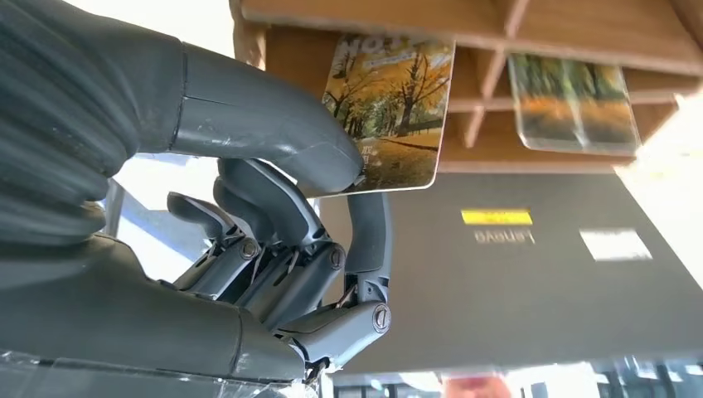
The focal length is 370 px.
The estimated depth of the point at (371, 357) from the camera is 28.9 cm.
